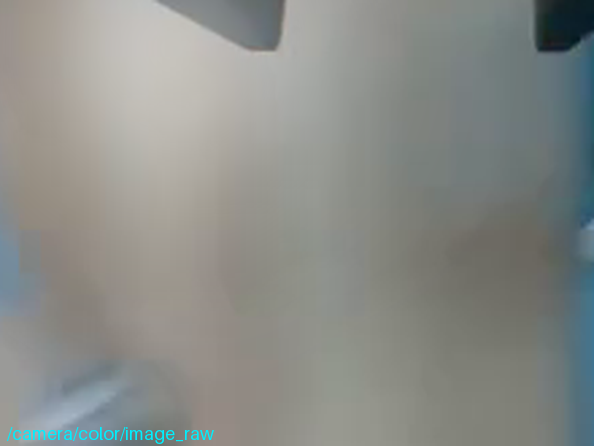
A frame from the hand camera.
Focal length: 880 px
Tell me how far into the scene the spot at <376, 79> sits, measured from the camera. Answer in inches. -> 9.1
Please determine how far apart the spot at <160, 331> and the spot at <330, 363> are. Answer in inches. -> 2.0
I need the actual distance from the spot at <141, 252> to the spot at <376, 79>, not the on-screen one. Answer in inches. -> 3.3
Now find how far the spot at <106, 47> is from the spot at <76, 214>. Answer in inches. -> 1.9
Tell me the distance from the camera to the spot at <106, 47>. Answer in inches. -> 9.3
